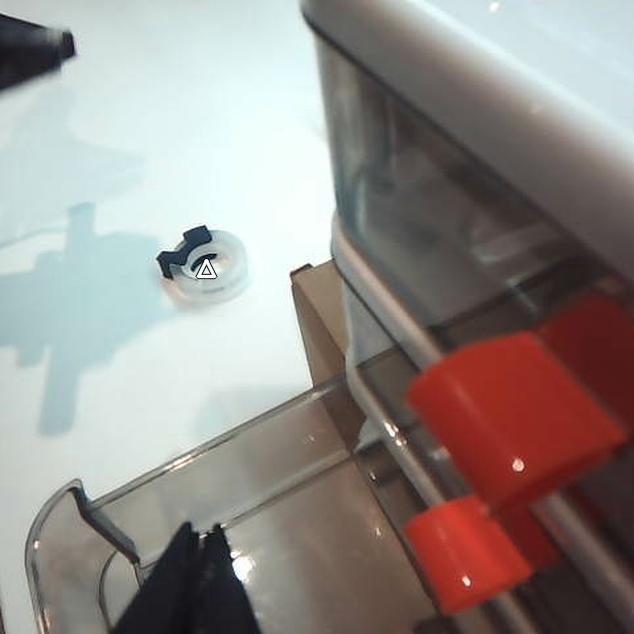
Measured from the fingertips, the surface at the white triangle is 305mm away.
